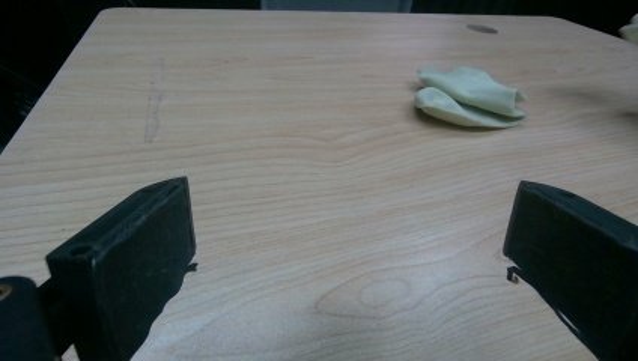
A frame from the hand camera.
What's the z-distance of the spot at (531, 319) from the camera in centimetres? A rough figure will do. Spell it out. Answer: fourteen centimetres
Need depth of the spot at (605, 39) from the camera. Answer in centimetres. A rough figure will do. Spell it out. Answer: fifty-three centimetres
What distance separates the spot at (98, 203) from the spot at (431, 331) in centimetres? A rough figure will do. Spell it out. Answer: seventeen centimetres
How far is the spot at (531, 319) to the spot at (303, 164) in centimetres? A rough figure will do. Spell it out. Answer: fourteen centimetres
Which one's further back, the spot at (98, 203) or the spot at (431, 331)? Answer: the spot at (98, 203)
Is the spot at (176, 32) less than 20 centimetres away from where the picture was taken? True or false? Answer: false
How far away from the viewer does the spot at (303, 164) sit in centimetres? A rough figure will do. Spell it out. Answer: twenty-one centimetres
